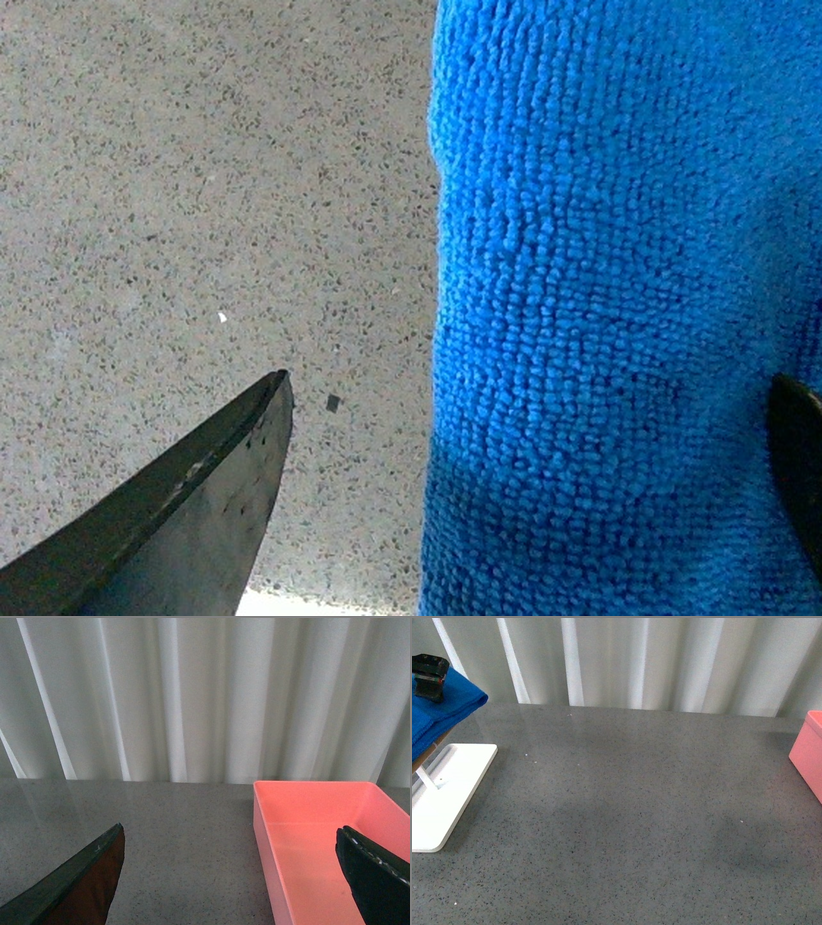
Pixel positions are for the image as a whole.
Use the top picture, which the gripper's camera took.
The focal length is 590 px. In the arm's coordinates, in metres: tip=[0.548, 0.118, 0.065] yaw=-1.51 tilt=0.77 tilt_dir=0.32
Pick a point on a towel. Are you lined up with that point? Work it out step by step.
Towel: at (644, 207)
Spot straight below the gripper: (518, 395)
Gap right in the image ≈ 0.021 m
Gap up in the image ≈ 0.027 m
Image right, in the arm's axes = (cos(yaw), sin(yaw)) = (cos(-1.51), sin(-1.51)) = (0.061, -0.998)
Image up, in the arm's axes = (-sin(yaw), cos(yaw)) = (0.998, 0.061)
Move = gap right · image right + gap up · image up = 0.021 · (0.061, -0.998) + 0.027 · (0.998, 0.061) = (0.028, -0.019) m
Goal = tip + move = (0.548, 0.118) + (0.028, -0.019) = (0.576, 0.099) m
Distance to move = √(0.028² + (-0.019)²) = 0.034 m
Lined up (within 0.02 m)? 0.034 ≥ 0.02, so no
